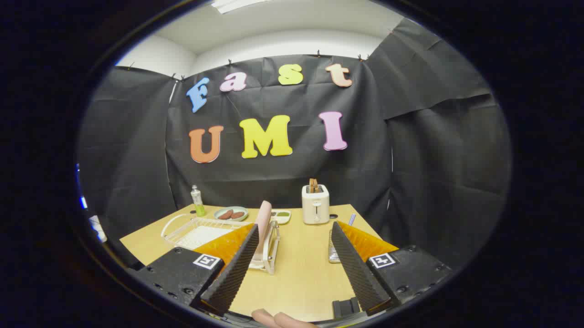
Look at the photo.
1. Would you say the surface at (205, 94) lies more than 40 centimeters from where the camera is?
yes
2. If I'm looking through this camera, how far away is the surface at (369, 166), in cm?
92.7
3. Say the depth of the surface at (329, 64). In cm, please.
87.6
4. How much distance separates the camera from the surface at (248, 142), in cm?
94.6
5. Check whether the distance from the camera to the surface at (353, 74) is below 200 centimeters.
yes
